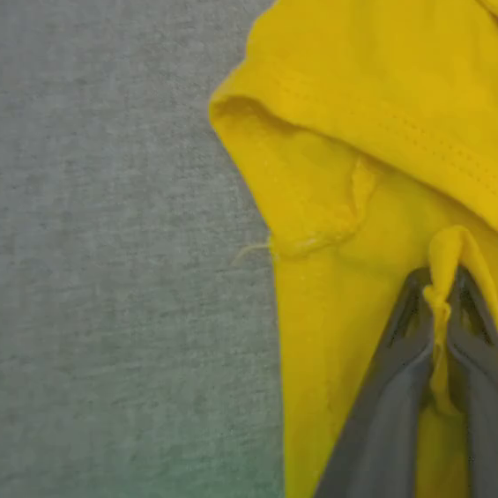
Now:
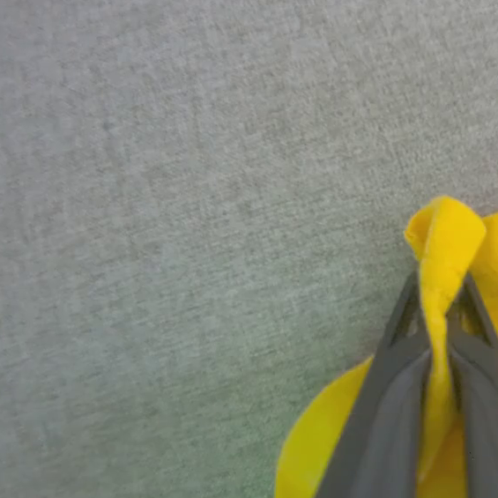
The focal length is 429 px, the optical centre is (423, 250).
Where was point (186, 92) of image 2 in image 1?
out of view
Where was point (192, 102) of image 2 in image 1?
out of view
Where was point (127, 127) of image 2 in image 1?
out of view
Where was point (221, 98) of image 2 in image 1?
out of view
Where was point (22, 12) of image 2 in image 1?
out of view
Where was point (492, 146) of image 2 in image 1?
out of view
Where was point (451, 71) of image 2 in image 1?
out of view
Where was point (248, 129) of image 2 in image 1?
out of view
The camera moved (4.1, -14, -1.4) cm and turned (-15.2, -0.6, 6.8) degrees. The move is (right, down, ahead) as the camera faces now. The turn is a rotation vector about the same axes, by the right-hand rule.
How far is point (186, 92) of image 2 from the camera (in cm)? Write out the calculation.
Match in image 1: out of view, so can't triangulate
Estimated depth ≈ 9.3 cm
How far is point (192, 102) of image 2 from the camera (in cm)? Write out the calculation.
Match in image 1: out of view, so can't triangulate
Estimated depth ≈ 9.3 cm
